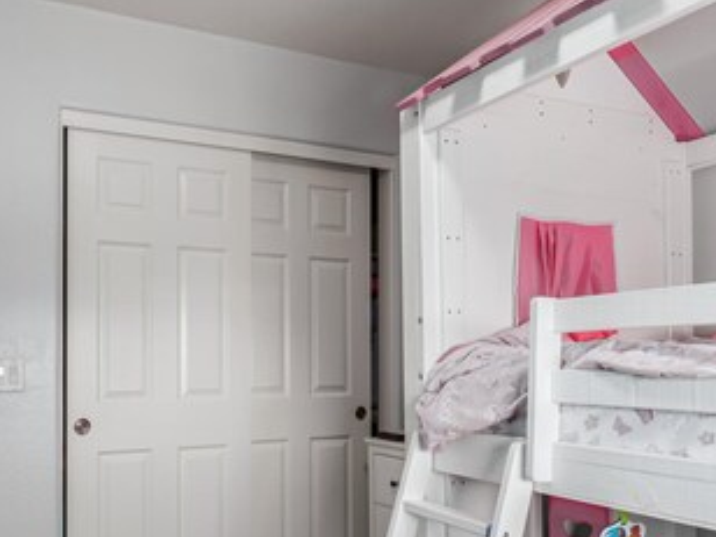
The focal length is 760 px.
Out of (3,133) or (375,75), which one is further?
(375,75)

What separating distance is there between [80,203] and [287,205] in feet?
3.06

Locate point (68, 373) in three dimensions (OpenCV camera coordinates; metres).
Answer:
(-1.04, 0.37, 2.58)

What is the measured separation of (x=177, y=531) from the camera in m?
2.79

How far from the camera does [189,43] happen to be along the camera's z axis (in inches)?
115

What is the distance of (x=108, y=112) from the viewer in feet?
8.85

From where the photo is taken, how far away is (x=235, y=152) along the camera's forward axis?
3.02m

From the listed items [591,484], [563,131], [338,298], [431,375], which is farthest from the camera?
[338,298]

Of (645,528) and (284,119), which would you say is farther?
(284,119)

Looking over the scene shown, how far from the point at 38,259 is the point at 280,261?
105 cm

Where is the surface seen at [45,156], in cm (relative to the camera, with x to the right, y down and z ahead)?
(-109, -40, 254)

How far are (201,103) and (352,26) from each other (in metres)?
0.64

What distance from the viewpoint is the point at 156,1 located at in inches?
104

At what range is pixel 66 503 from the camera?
2.54 m

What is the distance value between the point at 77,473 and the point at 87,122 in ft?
4.17

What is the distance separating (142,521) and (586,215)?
1.84 meters

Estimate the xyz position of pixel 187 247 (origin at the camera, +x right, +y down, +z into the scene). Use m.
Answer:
(-0.66, -0.08, 2.88)

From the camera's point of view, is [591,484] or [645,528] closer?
[591,484]

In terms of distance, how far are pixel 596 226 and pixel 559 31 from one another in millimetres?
765

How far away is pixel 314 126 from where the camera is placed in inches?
128

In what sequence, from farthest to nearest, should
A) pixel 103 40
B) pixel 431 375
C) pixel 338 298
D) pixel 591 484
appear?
pixel 338 298 → pixel 103 40 → pixel 431 375 → pixel 591 484

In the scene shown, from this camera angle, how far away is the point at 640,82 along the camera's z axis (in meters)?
2.41

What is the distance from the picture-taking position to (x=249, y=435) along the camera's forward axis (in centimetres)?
302
